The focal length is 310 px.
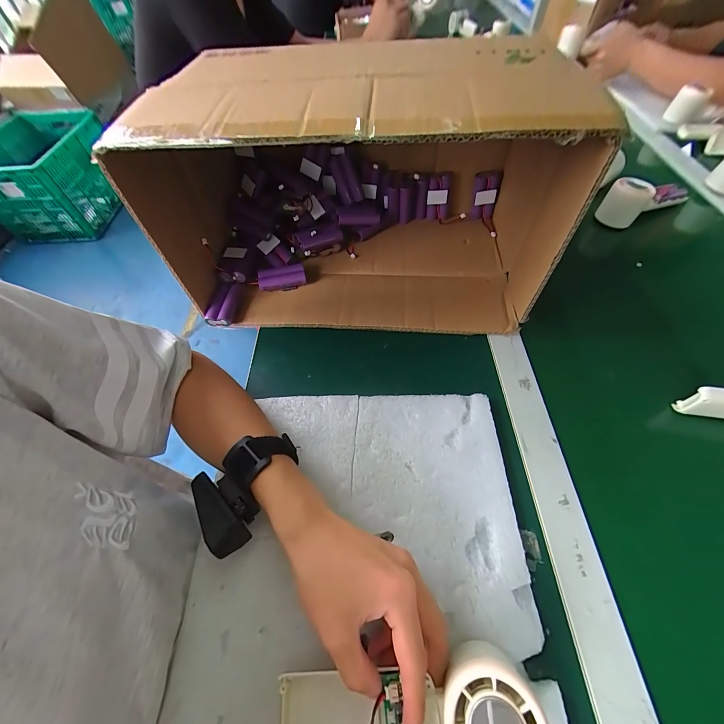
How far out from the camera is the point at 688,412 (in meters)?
0.325

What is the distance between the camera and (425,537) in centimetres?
27.0

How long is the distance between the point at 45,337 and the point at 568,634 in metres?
0.433

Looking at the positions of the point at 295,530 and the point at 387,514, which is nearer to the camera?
the point at 295,530

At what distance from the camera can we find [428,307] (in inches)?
17.77

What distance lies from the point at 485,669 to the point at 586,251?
0.654m

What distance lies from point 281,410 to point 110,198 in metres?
2.203

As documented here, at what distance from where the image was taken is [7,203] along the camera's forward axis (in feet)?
5.067

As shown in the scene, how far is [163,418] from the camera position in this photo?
293mm

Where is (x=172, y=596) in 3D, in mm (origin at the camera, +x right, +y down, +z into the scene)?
(-145, 179, 236)

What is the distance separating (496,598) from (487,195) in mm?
508

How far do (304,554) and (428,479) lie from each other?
0.134m

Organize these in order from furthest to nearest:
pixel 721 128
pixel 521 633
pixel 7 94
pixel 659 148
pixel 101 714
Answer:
pixel 7 94, pixel 659 148, pixel 721 128, pixel 521 633, pixel 101 714

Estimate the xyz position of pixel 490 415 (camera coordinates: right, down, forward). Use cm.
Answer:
(13.5, 5.6, 32.5)

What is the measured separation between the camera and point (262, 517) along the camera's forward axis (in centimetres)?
28.0

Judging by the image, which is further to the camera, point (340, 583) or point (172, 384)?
point (172, 384)

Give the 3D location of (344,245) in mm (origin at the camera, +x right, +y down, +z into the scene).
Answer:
(-27, -179, 476)

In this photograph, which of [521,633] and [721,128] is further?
[721,128]

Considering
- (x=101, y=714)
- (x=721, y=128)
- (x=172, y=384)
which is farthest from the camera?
(x=721, y=128)

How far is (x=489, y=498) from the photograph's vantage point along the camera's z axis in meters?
0.282

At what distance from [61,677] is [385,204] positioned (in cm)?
58.4

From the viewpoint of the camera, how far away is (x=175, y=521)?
10.30 inches

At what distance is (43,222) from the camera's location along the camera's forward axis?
162.8 centimetres
